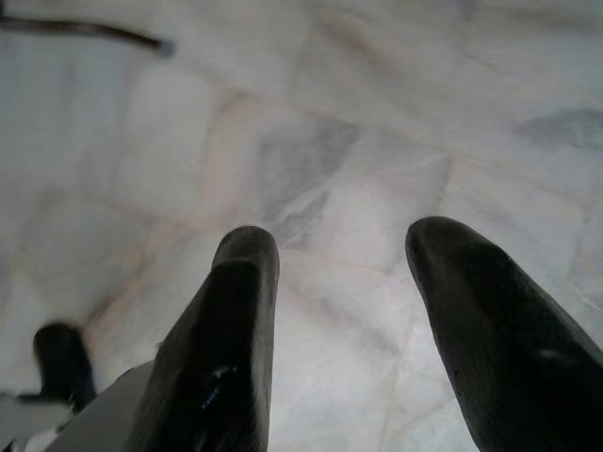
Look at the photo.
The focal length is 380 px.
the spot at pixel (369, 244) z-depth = 0.668 metres.
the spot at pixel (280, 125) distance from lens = 0.673 metres.
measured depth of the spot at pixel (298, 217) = 0.664 metres.
